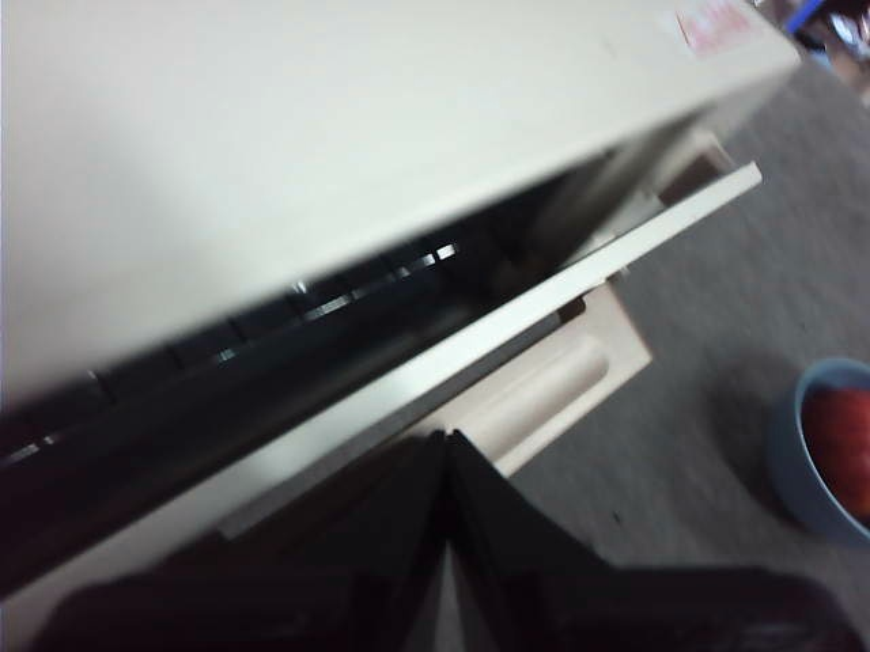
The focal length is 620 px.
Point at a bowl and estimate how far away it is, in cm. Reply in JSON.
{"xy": [798, 482], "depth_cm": 36.8}
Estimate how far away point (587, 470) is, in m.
0.347
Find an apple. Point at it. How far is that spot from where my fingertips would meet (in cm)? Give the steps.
Where the fingertips would meet: pixel (444, 451), depth ≈ 13.3 cm
Apple: pixel (835, 414), depth ≈ 37.3 cm
Ahead = object depth - fingertip depth = 37.3 - 13.3 = 24.0 cm
Right of the fingertips ≈ 23.5 cm
Down from the fingertips ≈ 2.6 cm
Straight-line distance = √(ahead² + right² + down²) = √(24.0² + 23.5² + 2.6²) = 33.7 cm
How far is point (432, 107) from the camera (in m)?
0.141
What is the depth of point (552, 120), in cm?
15.1
